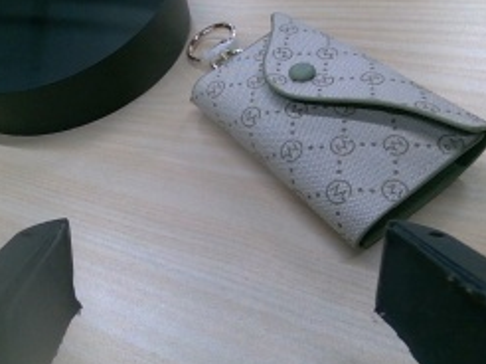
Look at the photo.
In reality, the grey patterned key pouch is 61 mm wide.
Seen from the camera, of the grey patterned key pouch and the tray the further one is the tray.
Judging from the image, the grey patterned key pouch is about 100 mm long.
